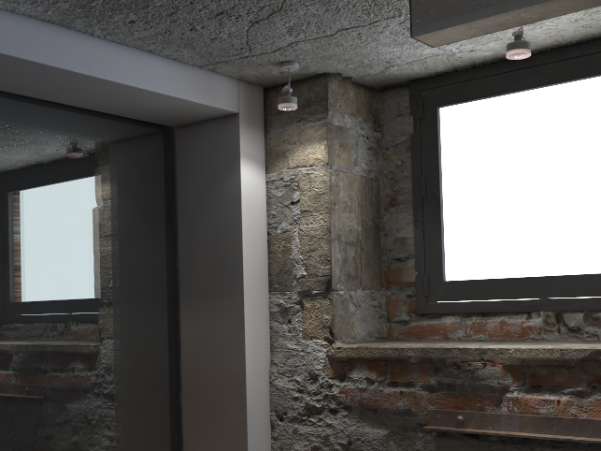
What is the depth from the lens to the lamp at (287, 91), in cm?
317.5
